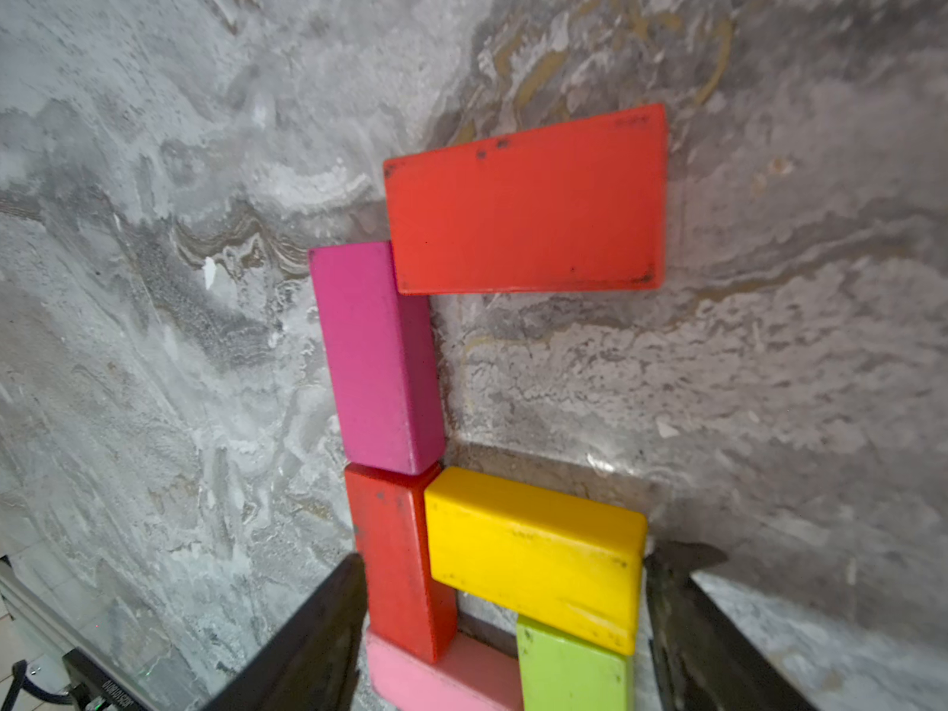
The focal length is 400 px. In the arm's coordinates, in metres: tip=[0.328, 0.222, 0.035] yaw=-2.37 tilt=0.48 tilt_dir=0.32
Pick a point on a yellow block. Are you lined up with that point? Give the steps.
Yellow block: at (541, 551)
Spot straight below the gripper: (526, 552)
Error right in the picture: about 0.004 m
Error up in the picture: about 0.001 m
Picture right, in the arm's axes = (cos(yaw), sin(yaw)) = (cos(-2.37), sin(-2.37)) = (-0.717, -0.697)
Picture up, in the arm's axes = (-sin(yaw), cos(yaw)) = (0.697, -0.717)
Move = error right * picture right + error up * picture up = 0.004 * (-0.717, -0.697) + 0.001 * (0.697, -0.717) = (-0.002, -0.004) m
Goal = tip + move = (0.328, 0.222) + (-0.002, -0.004) = (0.326, 0.218) m
Length of the move = sqrt((-0.002)^2 + (-0.004)^2) = 0.004 m
Lined up (within 0.02 m)? 0.004 < 0.02, so yes
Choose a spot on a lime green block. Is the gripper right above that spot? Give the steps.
Lime green block: at (573, 675)
Spot straight below the gripper: (526, 552)
Error right in the picture: about 0.014 m
Error up in the picture: about -0.033 m
Picture right, in the arm's axes = (cos(yaw), sin(yaw)) = (cos(-2.37), sin(-2.37)) = (-0.717, -0.697)
Picture up, in the arm's axes = (-sin(yaw), cos(yaw)) = (0.697, -0.717)
Move = error right * picture right + error up * picture up = 0.014 * (-0.717, -0.697) + (-0.033) * (0.697, -0.717) = (-0.033, 0.014) m
Goal = tip + move = (0.328, 0.222) + (-0.033, 0.014) = (0.295, 0.236) m
Length of the move = sqrt((-0.033)^2 + 0.014^2) = 0.036 m
Lined up (within 0.02 m)? 0.036 >= 0.02, so no
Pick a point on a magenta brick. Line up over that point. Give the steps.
Magenta brick: at (375, 322)
Spot straight below the gripper: (526, 552)
Error right in the picture: about -0.042 m
Error up in the picture: about 0.053 m
Picture right, in the arm's axes = (cos(yaw), sin(yaw)) = (cos(-2.37), sin(-2.37)) = (-0.717, -0.697)
Picture up, in the arm's axes = (-sin(yaw), cos(yaw)) = (0.697, -0.717)
Move = error right * picture right + error up * picture up = -0.042 * (-0.717, -0.697) + 0.053 * (0.697, -0.717) = (0.067, -0.009) m
Goal = tip + move = (0.328, 0.222) + (0.067, -0.009) = (0.395, 0.213) m
Length of the move = sqrt(0.067^2 + (-0.009)^2) = 0.068 m
Already lined up (within 0.02 m)? 0.068 >= 0.02, so no
